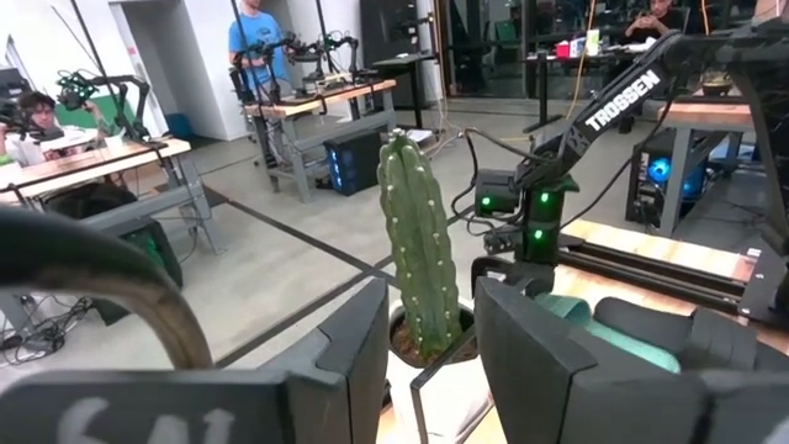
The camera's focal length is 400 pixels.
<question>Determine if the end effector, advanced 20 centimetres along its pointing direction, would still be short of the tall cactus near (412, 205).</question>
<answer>Yes.</answer>
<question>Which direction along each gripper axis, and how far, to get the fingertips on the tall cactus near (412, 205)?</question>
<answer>Right by 0.4 centimetres; down by 5.9 centimetres; forward by 27.8 centimetres.</answer>
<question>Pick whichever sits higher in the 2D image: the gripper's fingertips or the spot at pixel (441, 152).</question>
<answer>The spot at pixel (441, 152).</answer>
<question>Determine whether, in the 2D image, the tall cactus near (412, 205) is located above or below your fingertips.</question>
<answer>Above.</answer>
